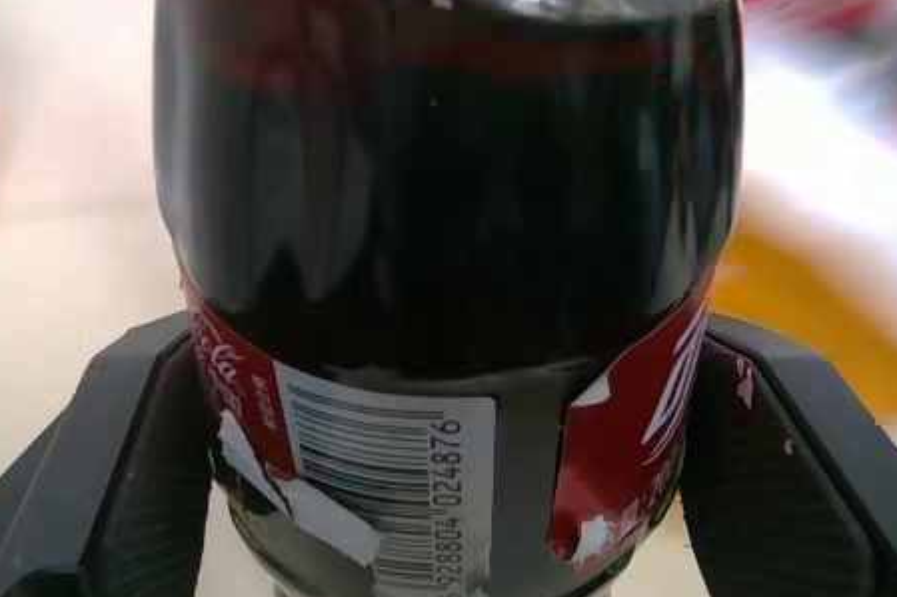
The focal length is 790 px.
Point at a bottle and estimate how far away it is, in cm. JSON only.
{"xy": [530, 290], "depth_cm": 5.5}
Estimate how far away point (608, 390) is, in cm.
6.1
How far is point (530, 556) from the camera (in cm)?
6.8
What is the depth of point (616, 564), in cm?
7.4
